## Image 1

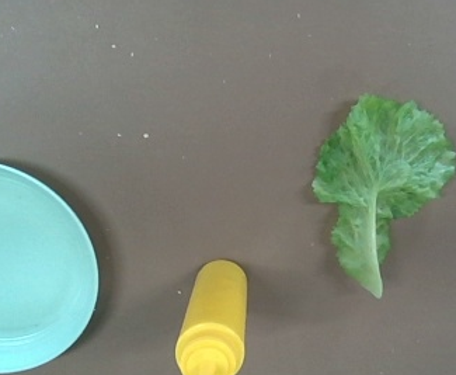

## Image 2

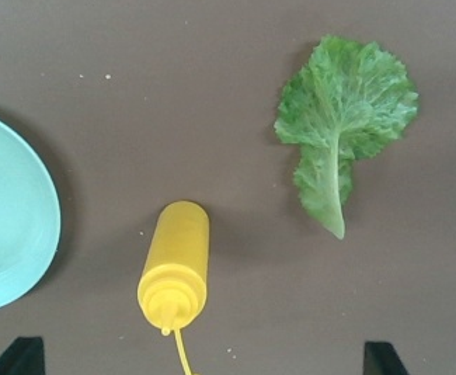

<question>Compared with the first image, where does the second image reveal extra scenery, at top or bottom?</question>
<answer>Bottom</answer>
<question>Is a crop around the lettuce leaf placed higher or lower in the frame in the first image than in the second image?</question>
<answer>Lower</answer>
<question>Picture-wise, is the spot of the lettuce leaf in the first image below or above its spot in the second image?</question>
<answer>Below</answer>
